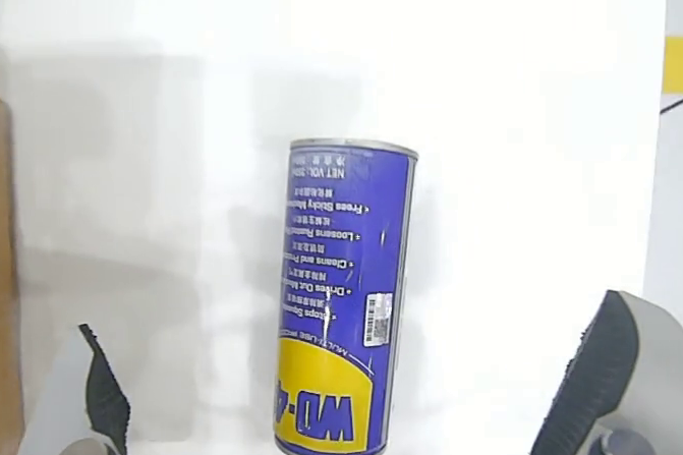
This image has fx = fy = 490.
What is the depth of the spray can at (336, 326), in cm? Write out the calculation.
Actual size ≈ 6.0 cm
Edge pixels: (280, 321), (397, 333)
Size in the image = √((397 − 280)² + (333 − 321)²) = 118 px
Distance = focal length × actual size ÷ size in the image = 490 × 6.0 ÷ 118 = 24.9 cm
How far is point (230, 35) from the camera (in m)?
0.278
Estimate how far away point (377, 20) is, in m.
0.280
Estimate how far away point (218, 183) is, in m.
0.292
